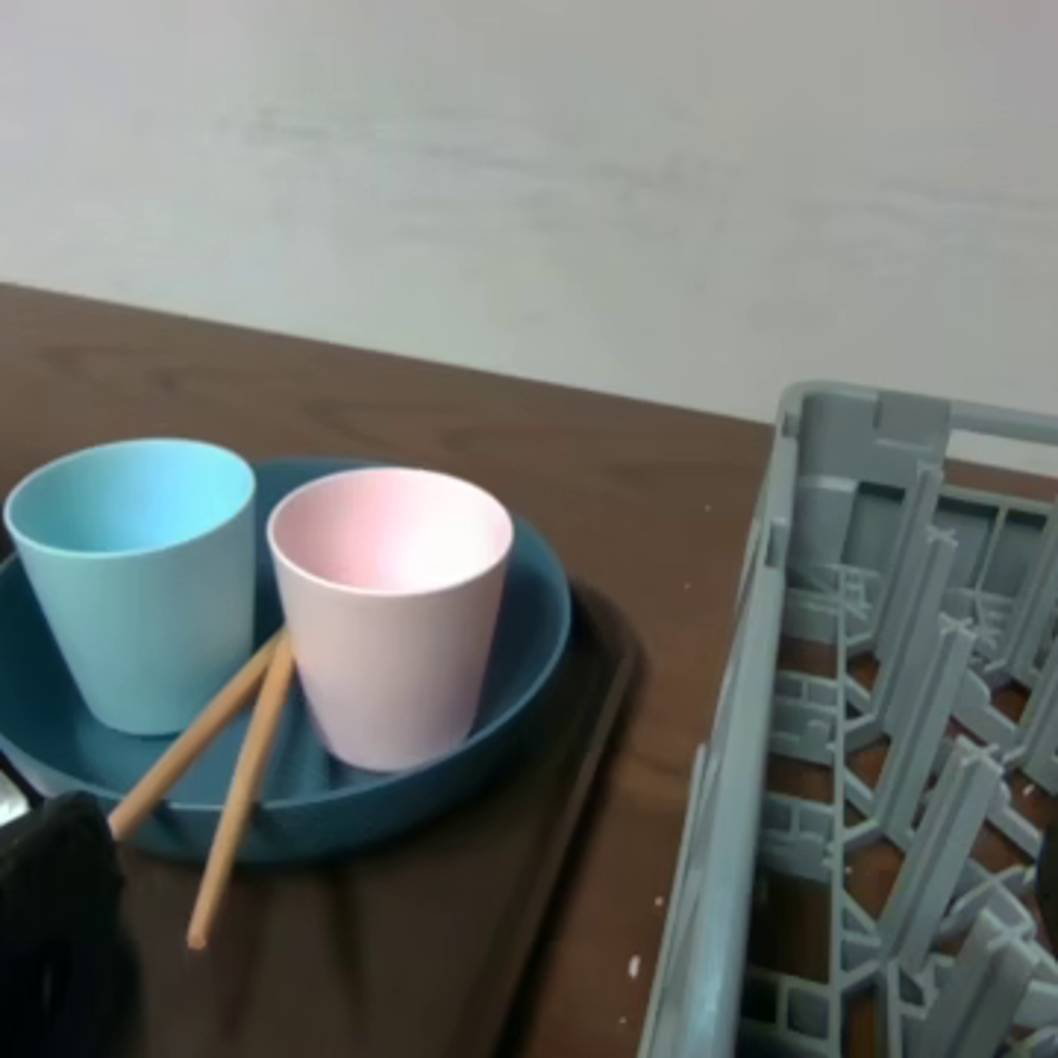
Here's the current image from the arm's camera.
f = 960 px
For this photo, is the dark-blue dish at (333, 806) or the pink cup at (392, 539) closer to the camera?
The dark-blue dish.
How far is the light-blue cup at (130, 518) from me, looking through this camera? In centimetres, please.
~33.2 centimetres.
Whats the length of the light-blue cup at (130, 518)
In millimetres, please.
~99 millimetres.
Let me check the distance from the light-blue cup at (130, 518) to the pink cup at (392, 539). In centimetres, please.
~9.3 centimetres.
